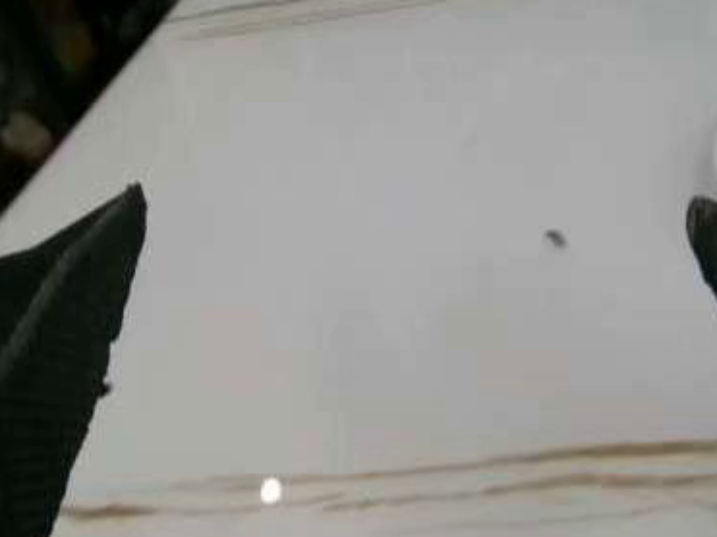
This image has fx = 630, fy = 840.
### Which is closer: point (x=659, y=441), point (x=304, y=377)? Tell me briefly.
Point (x=659, y=441) sits closer.

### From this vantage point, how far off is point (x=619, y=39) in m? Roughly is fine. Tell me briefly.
Close to 0.37 metres.

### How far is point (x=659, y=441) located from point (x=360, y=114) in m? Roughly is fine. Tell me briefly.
Looks like 0.24 metres.

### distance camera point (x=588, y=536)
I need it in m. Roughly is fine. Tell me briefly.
About 0.23 metres from the camera.

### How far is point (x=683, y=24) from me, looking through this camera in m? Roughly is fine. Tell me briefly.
It's about 0.36 metres away.

